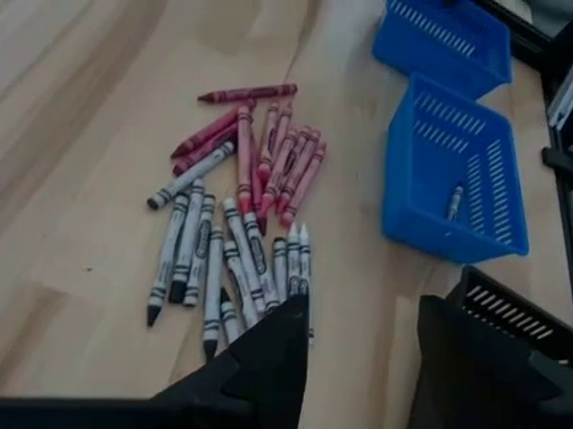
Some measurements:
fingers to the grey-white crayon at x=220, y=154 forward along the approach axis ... 22.2 cm
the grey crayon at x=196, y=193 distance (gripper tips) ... 21.4 cm
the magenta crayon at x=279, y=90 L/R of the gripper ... Left
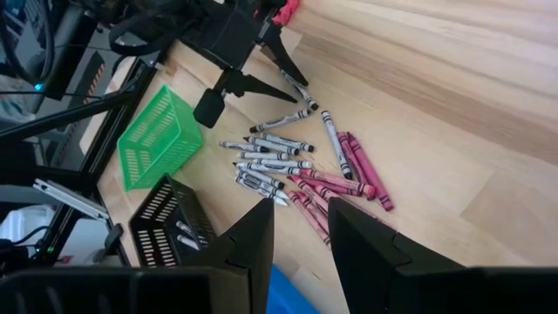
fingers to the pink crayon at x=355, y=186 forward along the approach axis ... 15.6 cm
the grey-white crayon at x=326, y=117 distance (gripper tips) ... 23.0 cm
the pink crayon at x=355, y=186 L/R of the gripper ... Right
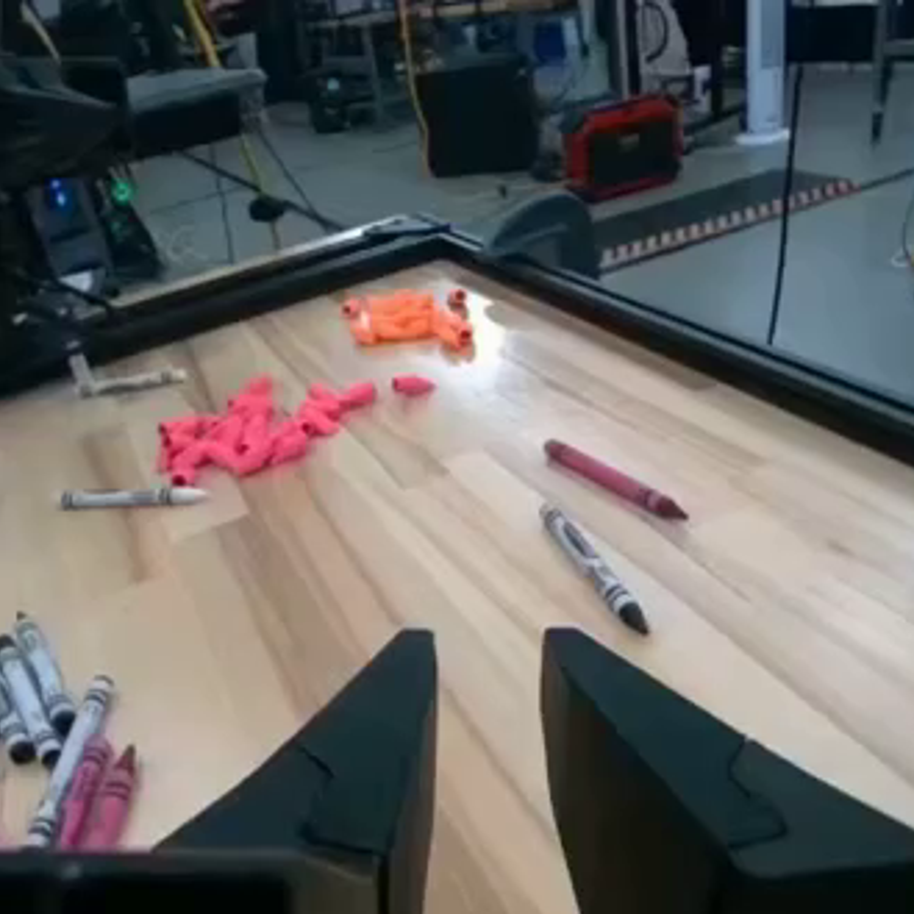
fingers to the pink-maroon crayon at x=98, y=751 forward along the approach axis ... 16.8 cm
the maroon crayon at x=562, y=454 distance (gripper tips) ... 33.6 cm
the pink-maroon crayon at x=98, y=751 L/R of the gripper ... Left
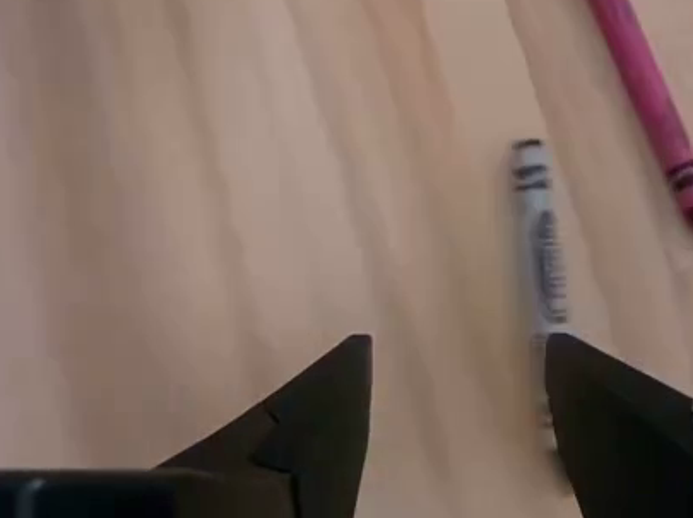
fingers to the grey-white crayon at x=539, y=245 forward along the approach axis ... 4.7 cm
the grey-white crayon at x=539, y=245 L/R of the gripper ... Right
